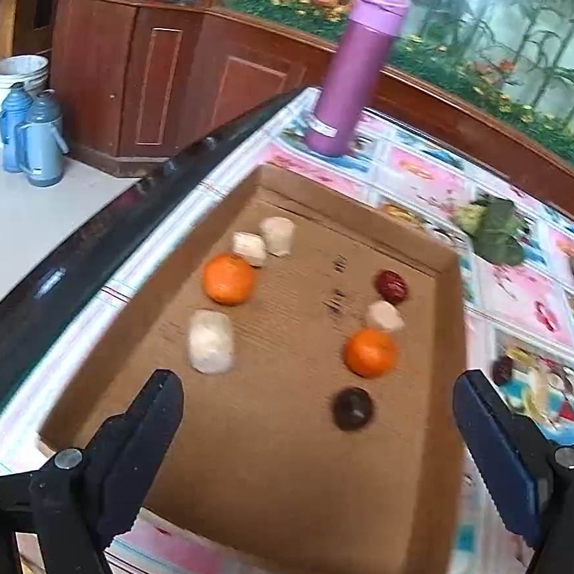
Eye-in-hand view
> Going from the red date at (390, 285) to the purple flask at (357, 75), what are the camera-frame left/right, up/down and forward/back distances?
1.3 cm to the left; 24.1 cm up; 11.2 cm forward
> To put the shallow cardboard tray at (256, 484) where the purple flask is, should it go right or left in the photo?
right
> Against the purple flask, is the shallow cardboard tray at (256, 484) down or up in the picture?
down
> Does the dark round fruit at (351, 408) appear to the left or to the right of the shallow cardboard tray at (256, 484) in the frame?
right
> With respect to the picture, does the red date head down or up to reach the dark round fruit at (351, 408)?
down
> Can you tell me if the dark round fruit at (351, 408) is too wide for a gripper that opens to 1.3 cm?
yep
